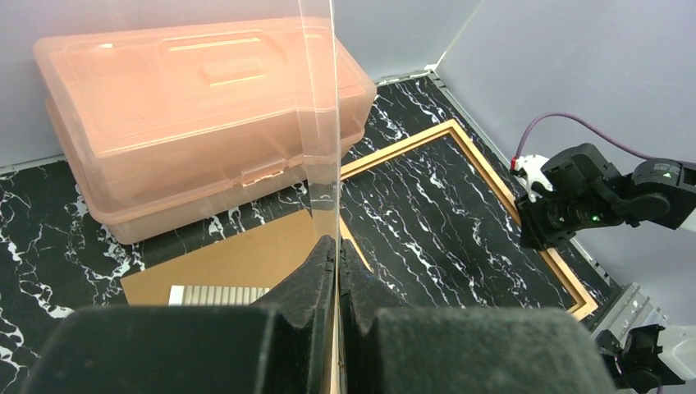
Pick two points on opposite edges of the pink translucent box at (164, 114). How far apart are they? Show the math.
Physical span: about 40.1 cm
Edge pixels: (63, 149), (346, 52)
Apparent span = sqrt((346 - 63)^2 + (149 - 52)^2) = 299 px
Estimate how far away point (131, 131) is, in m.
0.375
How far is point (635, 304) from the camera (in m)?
0.796
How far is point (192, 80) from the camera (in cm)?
43.5
